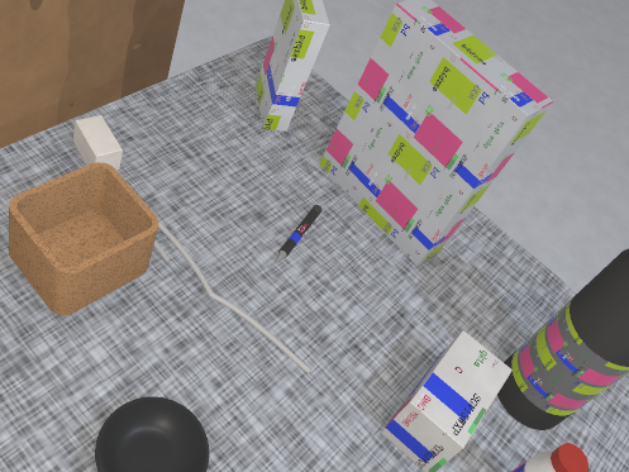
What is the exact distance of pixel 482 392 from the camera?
2.491 ft

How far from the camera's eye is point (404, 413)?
74.0 cm

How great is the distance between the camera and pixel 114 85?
1282mm

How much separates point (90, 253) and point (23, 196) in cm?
10.6

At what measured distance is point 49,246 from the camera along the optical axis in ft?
2.561

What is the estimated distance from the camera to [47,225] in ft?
2.579

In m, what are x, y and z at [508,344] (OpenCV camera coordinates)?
(0.236, 0.132, 0.911)

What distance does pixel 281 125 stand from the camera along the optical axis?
3.302 ft

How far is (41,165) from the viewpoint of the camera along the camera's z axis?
84.5 cm

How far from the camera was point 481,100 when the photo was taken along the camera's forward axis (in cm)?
77.1

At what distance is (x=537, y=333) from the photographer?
813 mm

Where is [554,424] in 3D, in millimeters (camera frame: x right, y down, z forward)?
(269, 211, 844)

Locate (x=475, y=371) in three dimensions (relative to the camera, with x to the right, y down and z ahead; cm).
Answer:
(16.6, 14.0, 77.3)

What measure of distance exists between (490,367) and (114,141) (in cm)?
50.0
